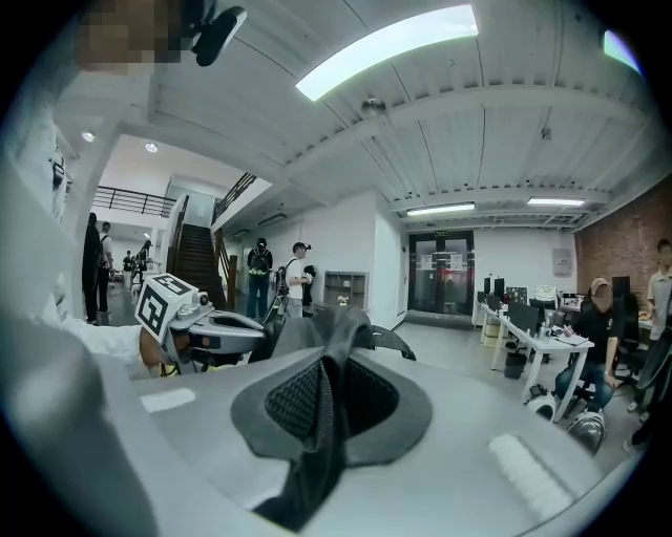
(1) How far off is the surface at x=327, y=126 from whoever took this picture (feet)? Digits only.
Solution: 4.8
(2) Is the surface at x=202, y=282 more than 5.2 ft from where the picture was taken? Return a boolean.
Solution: true
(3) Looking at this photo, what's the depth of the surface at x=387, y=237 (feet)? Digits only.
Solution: 10.2
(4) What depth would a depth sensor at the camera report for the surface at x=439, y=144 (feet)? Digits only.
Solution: 4.8
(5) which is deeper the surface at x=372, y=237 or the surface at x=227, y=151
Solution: surface at x=372, y=237
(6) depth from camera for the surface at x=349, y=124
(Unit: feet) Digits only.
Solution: 4.6
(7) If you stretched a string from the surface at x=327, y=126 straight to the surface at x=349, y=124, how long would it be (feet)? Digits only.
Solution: 0.8
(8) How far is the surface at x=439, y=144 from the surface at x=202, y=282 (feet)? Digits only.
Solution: 18.6
